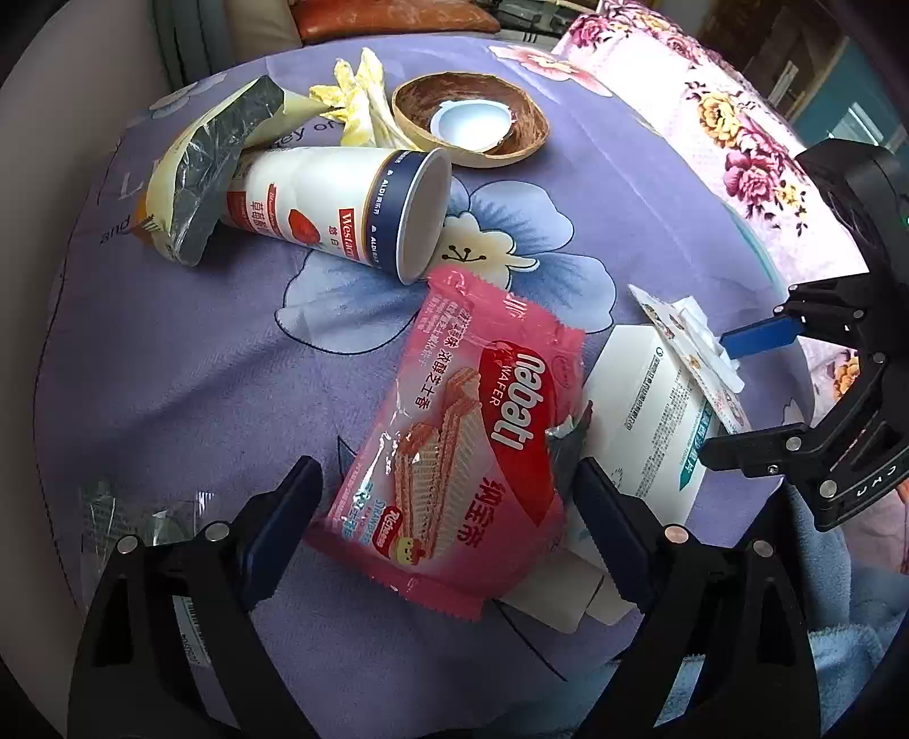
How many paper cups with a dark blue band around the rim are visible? There is one such paper cup.
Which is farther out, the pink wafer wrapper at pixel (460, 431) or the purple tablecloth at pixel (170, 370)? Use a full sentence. Measured from the camera, the farther of the pink wafer wrapper at pixel (460, 431) and the purple tablecloth at pixel (170, 370) is the purple tablecloth.
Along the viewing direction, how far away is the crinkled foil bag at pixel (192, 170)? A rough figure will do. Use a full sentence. The crinkled foil bag at pixel (192, 170) appears at a camera distance of 103 millimetres.
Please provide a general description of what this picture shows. The picture shows a surface covered with flower-patterned fabric, holding a snack package, a cup, a bowl and assorted wrappers, with black gripper jaws in the foreground.
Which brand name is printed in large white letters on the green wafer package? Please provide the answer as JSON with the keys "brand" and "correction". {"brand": "nabati", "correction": "The wafer package is pink and red, not green."}
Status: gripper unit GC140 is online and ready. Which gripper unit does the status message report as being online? Gripper unit GC140.
